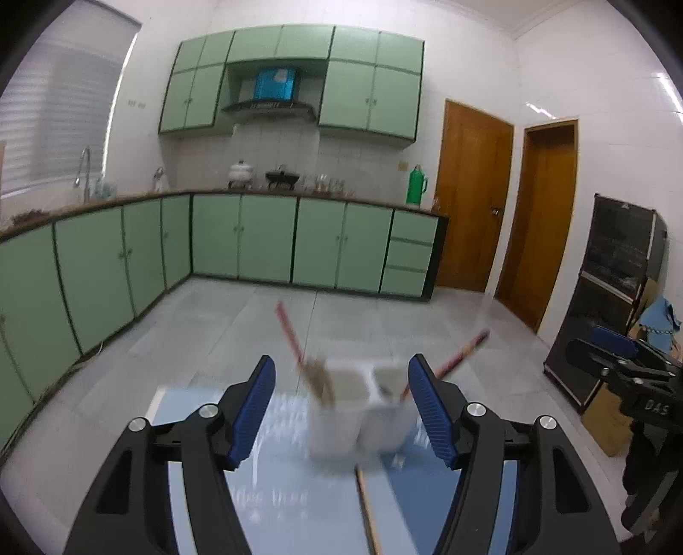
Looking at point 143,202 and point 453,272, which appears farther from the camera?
point 453,272

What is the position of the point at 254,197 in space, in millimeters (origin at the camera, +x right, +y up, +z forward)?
(-678, 719, 1867)

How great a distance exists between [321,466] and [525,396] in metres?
1.420

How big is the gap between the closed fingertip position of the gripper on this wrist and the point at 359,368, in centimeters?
20.8

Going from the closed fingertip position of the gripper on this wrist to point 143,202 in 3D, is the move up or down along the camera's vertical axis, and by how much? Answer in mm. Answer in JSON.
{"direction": "up", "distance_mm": 587}

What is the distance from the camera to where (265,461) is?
0.287 m

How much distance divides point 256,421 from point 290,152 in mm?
2577

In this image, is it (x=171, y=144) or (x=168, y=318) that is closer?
(x=168, y=318)

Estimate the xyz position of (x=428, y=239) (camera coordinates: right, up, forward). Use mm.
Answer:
(698, 407, 1998)

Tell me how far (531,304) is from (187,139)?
3938mm

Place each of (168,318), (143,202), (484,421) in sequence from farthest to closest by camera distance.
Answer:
(168,318) > (143,202) > (484,421)

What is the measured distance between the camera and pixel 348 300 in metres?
2.094

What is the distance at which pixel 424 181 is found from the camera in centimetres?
190.0

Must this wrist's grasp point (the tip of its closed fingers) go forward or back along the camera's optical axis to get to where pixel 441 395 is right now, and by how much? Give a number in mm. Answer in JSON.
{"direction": "back", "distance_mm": 44}

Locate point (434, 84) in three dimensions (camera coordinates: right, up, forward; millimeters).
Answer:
(941, 2086, 1913)

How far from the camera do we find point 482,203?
2402mm

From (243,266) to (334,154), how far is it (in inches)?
52.37

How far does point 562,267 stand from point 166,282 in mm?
3194

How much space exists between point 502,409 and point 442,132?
2.442 m

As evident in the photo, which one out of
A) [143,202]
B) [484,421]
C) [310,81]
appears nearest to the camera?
[484,421]

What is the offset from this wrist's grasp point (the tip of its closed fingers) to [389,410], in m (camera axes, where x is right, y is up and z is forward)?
(0.056, -0.106, 0.151)

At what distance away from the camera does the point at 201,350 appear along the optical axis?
122.8 cm

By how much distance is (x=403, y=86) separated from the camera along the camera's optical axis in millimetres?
1602

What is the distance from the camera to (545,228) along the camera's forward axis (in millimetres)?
1919

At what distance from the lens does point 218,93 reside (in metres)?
1.590

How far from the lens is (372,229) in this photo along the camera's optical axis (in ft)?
6.472

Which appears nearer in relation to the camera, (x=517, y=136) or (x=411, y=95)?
(x=411, y=95)
